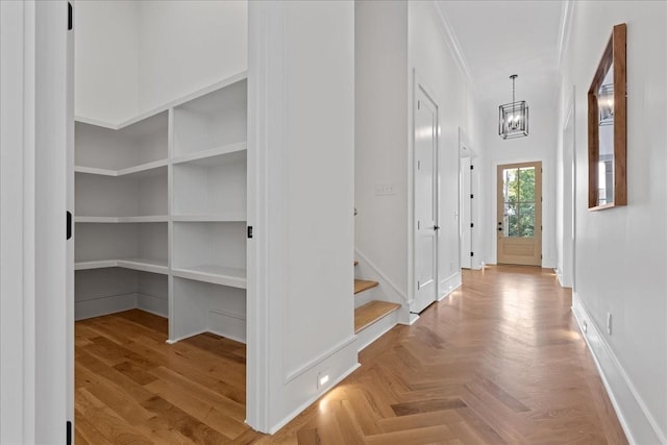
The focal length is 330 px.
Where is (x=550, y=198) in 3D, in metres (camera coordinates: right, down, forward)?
(4.42, -0.49, 6.78)

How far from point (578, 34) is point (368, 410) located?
3902 mm

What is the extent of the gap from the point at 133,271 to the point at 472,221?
5.81 meters

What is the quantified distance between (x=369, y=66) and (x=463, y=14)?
1627 millimetres

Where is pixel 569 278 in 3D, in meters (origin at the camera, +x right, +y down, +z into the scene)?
(3.33, 0.79, 4.70)

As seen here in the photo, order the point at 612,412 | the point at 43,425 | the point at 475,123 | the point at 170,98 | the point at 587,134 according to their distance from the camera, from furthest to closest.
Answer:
the point at 475,123
the point at 170,98
the point at 587,134
the point at 612,412
the point at 43,425

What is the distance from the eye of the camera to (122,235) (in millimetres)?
3477

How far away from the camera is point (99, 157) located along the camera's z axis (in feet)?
11.0

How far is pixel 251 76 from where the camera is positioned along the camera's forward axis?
5.08 ft

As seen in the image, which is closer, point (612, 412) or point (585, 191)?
point (612, 412)

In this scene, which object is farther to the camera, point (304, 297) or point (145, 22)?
point (145, 22)

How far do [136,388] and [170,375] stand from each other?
198mm

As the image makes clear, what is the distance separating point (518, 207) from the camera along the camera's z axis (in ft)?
23.6

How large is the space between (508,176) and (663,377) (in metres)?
6.86

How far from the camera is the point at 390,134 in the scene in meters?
3.19

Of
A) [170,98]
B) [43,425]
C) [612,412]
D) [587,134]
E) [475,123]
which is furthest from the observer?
[475,123]

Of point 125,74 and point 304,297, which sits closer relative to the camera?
point 304,297

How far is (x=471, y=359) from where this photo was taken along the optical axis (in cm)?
231

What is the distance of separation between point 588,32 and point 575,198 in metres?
1.52

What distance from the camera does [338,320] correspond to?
2.01m

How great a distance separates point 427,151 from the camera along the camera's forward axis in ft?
12.0

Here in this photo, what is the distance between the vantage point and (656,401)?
1257 millimetres

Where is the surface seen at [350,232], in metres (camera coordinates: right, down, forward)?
(0.11, 0.07, 2.15)
